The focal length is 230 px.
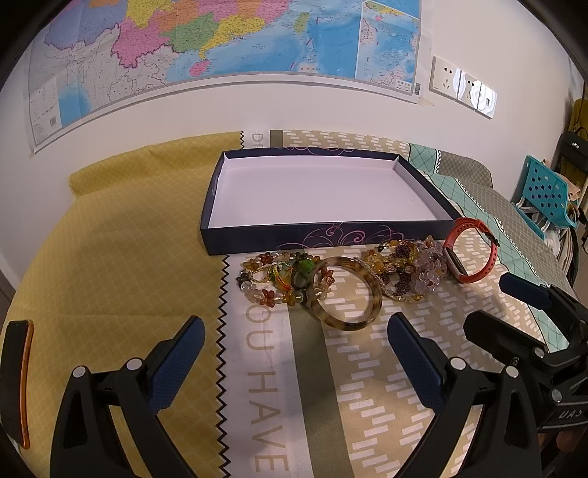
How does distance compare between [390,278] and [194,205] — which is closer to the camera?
[390,278]

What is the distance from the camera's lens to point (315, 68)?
296 millimetres

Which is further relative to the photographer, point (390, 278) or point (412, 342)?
point (390, 278)

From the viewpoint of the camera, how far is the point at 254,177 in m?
0.299

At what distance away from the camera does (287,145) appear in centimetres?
37.2

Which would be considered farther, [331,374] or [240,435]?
[331,374]

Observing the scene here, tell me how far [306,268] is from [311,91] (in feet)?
1.103

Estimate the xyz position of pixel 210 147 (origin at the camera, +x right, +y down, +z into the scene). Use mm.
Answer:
(-150, -190, 350)

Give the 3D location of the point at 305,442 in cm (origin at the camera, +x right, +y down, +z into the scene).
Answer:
(0.6, 11.0, 9.8)

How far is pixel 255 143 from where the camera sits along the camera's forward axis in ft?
1.187

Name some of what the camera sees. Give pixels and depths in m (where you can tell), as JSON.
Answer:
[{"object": "bangle", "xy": [345, 298]}, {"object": "tray", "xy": [323, 241], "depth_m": 0.209}, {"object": "watch band", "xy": [472, 252]}, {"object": "tabletop", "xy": [110, 257], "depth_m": 0.188}]

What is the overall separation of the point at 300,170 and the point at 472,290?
0.914ft

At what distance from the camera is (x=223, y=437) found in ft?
0.315

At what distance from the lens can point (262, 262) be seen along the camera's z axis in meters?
0.192

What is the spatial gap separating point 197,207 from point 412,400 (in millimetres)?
291

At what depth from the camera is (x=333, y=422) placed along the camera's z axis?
4.25 inches

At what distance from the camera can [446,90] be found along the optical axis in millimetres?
317

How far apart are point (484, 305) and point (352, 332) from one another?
15.6 cm
